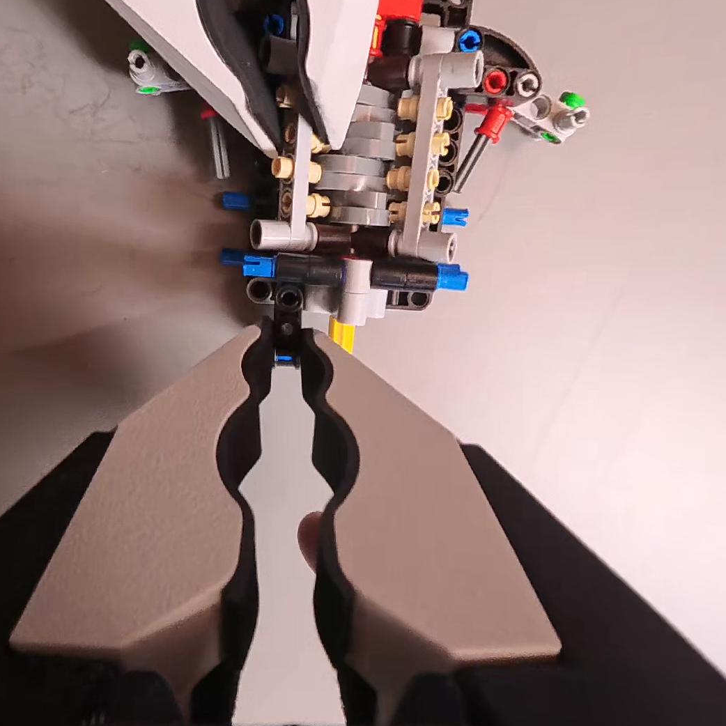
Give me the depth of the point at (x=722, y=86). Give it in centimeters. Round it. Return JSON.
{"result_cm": 19}
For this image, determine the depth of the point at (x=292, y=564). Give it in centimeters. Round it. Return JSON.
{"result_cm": 19}
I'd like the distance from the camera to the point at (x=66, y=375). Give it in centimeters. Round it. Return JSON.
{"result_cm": 17}
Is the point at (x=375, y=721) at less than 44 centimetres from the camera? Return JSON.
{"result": true}
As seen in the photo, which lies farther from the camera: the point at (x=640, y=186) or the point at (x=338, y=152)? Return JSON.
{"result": "point at (x=640, y=186)"}
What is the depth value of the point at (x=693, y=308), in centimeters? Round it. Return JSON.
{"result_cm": 20}
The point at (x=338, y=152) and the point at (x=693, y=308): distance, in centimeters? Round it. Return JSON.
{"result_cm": 13}
